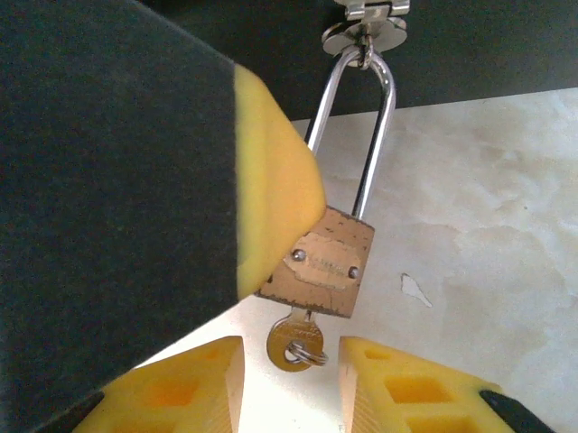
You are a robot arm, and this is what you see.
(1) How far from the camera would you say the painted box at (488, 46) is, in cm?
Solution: around 11.9 cm
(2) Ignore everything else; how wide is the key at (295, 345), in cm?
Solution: around 1.4 cm
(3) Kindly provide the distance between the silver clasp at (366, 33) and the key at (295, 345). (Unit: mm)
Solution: around 84 mm
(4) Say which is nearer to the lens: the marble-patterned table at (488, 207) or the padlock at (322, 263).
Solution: the padlock
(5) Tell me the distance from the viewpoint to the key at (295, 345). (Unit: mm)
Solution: around 91 mm
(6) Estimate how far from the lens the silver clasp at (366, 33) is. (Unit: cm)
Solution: around 9.4 cm
